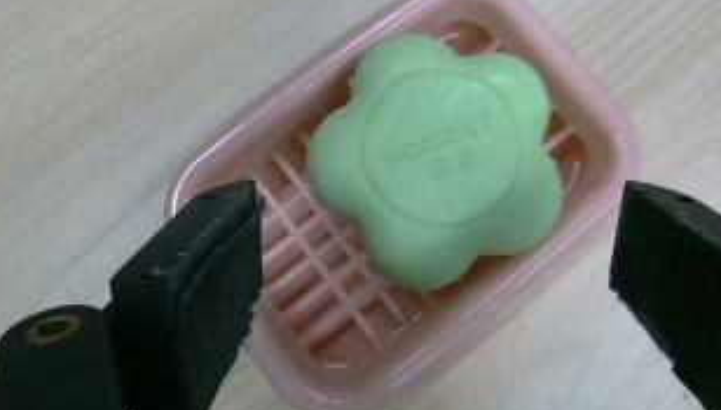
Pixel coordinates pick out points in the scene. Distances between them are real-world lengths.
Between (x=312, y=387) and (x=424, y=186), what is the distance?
0.197 feet

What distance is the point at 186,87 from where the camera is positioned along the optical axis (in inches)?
7.09

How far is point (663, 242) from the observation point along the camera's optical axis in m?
0.081

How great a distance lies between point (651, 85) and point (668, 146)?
0.022 m

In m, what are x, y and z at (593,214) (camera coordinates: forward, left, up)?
(0.136, -0.064, -0.003)

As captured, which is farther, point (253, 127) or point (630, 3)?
point (630, 3)

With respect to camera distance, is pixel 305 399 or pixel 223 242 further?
pixel 305 399

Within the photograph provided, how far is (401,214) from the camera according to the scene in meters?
0.120

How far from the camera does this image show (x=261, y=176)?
16.1cm

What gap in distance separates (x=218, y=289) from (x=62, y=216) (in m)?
0.126

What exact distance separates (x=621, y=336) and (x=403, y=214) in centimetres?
9.5

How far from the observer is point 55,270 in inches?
6.89

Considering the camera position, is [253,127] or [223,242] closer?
[223,242]

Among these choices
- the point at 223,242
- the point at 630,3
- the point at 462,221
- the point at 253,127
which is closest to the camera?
the point at 223,242

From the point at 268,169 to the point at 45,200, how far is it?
7.9cm

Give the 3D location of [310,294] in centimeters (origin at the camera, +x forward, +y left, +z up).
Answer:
(16.2, 1.5, -2.8)

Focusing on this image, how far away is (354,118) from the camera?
0.126 m

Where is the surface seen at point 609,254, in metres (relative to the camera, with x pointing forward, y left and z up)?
(0.165, -0.083, -0.016)

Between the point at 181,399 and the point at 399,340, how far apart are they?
7.7 cm

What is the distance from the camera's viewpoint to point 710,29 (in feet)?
0.563

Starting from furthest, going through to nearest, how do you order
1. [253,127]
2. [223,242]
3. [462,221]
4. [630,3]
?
[630,3] > [253,127] > [462,221] > [223,242]

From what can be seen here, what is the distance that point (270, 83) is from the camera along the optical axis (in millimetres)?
178

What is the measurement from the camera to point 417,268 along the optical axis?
0.121 meters
